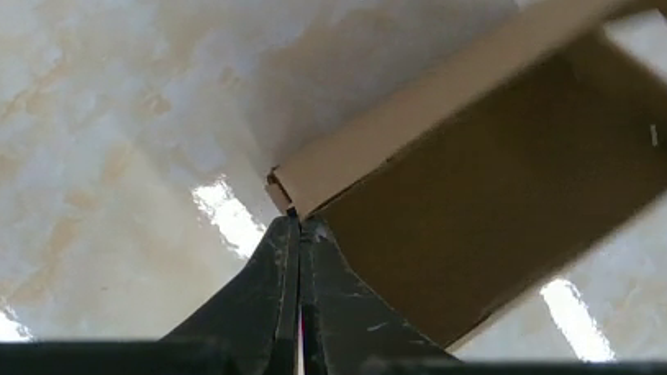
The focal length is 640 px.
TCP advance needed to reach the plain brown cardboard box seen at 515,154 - 0.08 metres
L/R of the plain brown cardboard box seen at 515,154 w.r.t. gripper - Right
